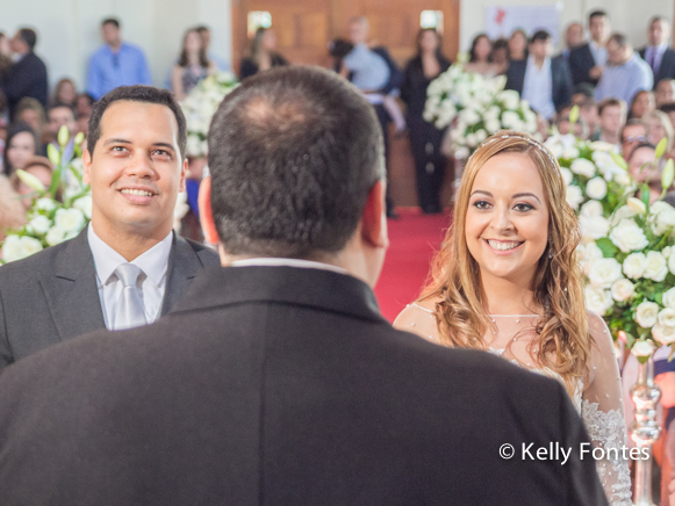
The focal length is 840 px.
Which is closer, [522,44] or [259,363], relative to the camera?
[259,363]

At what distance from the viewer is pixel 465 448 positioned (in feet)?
3.19

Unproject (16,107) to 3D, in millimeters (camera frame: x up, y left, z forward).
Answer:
(1507, 3314, 8629)

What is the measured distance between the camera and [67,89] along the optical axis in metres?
9.68

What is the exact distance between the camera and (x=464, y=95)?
774cm

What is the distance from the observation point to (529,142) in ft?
7.79

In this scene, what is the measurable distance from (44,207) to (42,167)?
215 cm

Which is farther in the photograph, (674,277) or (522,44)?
(522,44)

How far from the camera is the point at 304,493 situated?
958 millimetres

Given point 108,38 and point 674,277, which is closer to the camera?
point 674,277

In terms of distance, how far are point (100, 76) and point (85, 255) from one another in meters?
8.94

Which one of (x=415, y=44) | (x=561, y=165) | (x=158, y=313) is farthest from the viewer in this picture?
(x=415, y=44)

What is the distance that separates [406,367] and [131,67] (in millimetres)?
10074

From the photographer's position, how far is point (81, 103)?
951 cm

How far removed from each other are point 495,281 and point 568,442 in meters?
1.44

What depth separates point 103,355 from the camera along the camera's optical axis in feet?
3.29

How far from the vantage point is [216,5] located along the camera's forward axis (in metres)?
11.2

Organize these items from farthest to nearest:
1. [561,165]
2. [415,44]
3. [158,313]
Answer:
1. [415,44]
2. [561,165]
3. [158,313]

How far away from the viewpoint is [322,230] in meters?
1.03

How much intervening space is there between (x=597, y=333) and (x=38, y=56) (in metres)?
8.92

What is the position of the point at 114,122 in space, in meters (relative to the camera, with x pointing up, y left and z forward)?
(0.33, 0.57, 2.13)

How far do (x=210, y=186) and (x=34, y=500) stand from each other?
0.43 m

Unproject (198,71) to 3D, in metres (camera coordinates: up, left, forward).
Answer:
(2.21, 1.69, 10.20)
